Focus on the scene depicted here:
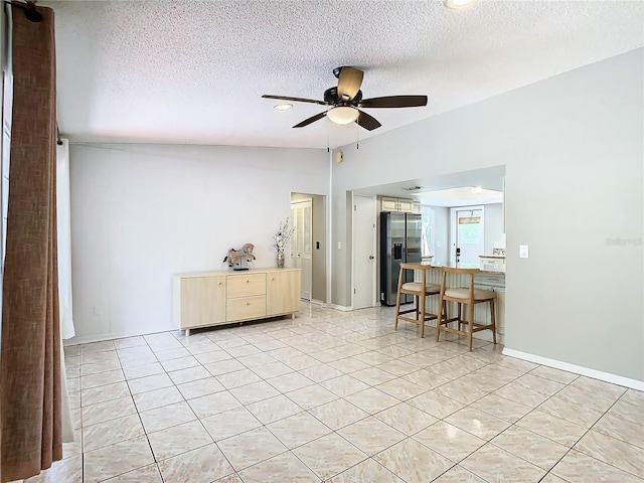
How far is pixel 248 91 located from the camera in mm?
3146

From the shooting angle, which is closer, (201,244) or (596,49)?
(596,49)

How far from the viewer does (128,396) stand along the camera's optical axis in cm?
294

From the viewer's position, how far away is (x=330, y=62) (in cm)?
273

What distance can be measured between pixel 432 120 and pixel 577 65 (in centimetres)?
162

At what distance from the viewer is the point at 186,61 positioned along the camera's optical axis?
2498 millimetres

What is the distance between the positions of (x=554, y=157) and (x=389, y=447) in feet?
10.0

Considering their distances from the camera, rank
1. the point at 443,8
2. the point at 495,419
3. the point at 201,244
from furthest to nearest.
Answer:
the point at 201,244 > the point at 495,419 > the point at 443,8

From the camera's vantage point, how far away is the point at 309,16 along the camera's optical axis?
2123mm

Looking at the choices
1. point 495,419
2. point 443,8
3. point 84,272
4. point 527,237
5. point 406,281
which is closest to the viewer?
point 443,8

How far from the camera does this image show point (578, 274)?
3.38m

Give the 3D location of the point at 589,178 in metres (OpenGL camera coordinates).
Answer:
(2.42, 0.57, -3.31)

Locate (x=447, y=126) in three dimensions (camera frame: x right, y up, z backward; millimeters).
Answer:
(1518, 1396, -4430)

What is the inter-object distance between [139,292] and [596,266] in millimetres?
5109

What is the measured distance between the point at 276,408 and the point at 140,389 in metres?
1.24

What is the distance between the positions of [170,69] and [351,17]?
132 cm

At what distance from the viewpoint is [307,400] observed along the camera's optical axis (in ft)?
9.32

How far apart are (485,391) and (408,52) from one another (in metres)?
2.73

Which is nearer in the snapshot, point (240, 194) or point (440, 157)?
point (440, 157)

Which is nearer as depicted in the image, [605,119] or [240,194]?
[605,119]

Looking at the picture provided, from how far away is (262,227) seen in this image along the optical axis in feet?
19.1

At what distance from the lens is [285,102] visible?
348 cm

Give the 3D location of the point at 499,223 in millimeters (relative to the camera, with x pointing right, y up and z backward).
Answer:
(4498, 446, -9258)
